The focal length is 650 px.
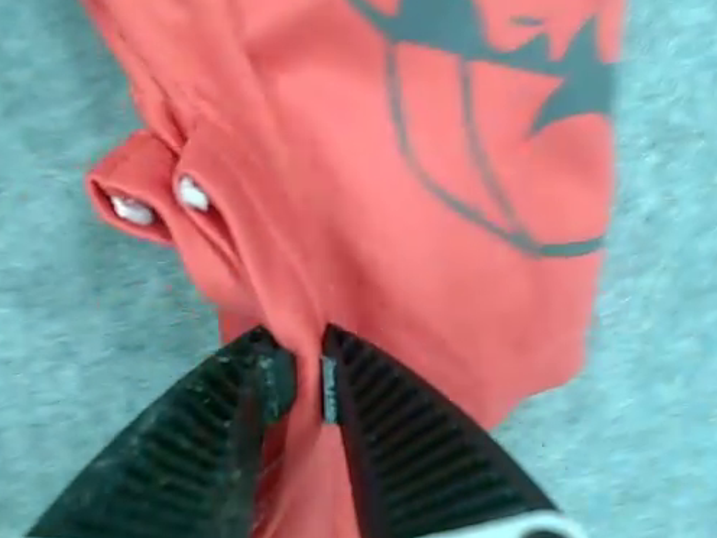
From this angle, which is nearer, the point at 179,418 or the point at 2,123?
the point at 179,418

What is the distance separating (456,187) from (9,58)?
11.5cm

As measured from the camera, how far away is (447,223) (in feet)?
0.582

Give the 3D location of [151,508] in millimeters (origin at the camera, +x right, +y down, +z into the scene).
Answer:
(-27, 31, 86)

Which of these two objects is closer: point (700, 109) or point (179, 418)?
point (179, 418)

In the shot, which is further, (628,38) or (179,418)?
(628,38)

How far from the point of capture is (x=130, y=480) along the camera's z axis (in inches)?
3.51

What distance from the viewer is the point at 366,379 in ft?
0.384

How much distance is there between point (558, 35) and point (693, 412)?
167mm

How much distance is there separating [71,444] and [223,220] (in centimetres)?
10.2

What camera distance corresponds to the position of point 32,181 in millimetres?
167

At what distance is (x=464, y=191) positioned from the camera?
0.177m

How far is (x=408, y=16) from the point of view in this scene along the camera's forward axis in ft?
0.524

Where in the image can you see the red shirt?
[271,88]

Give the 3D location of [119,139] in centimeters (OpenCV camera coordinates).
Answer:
(-6.2, -3.4, 16.9)

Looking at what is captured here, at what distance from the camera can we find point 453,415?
0.104 meters

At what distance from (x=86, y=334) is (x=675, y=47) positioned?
197mm

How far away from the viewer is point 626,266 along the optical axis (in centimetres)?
22.9
